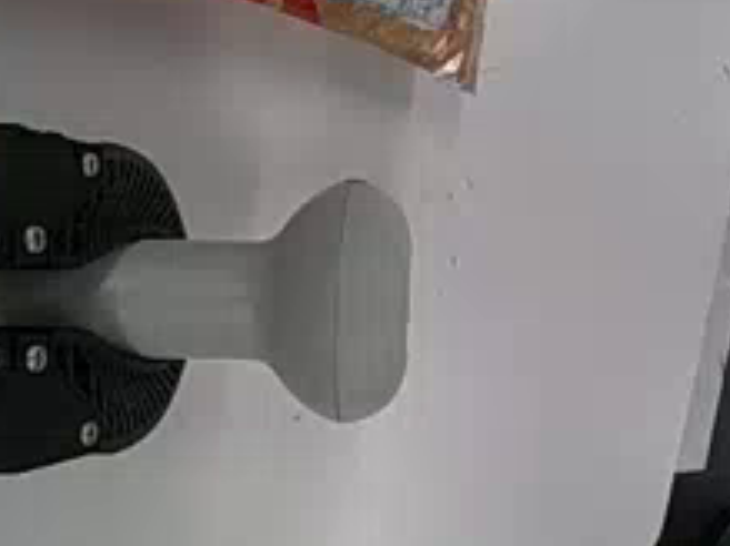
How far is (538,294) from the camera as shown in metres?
0.365

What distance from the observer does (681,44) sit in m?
0.399

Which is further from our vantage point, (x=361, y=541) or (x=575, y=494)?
(x=575, y=494)

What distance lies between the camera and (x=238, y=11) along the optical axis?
0.866 ft

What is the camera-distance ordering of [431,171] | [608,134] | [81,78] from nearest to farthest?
[81,78], [431,171], [608,134]

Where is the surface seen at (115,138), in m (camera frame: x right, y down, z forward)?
(-0.084, -0.045, 0.249)

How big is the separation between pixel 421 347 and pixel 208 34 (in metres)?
0.160

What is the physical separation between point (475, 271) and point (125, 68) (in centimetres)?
17.6

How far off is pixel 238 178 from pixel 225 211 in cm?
1.3

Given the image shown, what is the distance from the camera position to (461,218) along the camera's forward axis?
33.3 centimetres

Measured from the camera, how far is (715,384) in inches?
71.68

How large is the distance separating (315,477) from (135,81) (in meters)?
0.173

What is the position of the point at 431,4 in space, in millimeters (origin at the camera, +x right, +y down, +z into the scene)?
(24, -97, 263)

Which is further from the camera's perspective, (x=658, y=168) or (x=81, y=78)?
(x=658, y=168)

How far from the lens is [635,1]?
373mm

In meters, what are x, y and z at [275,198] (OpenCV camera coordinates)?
(-0.034, -0.029, 0.282)

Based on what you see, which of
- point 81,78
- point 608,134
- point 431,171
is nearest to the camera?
point 81,78

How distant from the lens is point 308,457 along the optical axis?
307 mm

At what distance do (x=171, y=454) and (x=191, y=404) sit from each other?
0.066 ft

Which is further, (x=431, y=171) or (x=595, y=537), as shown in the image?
(x=595, y=537)

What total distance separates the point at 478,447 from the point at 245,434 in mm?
128

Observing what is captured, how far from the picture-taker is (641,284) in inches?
16.14

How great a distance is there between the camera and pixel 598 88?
14.50 inches
